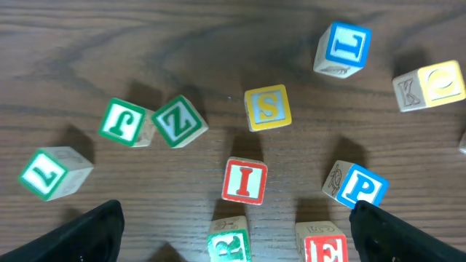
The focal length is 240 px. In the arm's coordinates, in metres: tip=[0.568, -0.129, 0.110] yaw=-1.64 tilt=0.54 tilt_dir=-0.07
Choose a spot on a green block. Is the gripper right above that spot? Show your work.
Green block: pixel (178, 121)
Spot straight below the gripper: (233, 186)
Error right in the picture ~ -0.040 m
Error up in the picture ~ 0.047 m
Picture right, in the arm's axes = (cos(yaw), sin(yaw)) = (cos(-1.64), sin(-1.64)) = (-0.069, -0.998)
Picture up, in the arm's axes = (-sin(yaw), cos(yaw)) = (0.998, -0.069)
Move = error right * picture right + error up * picture up = -0.040 * (-0.069, -0.998) + 0.047 * (0.998, -0.069) = (0.050, 0.037) m
Goal = tip + move = (0.568, -0.129) + (0.050, 0.037) = (0.618, -0.092) m
Length of the move = sqrt(0.050**2 + 0.037**2) = 0.062 m
Lined up (within 0.02 m)? 0.062 >= 0.02, so no
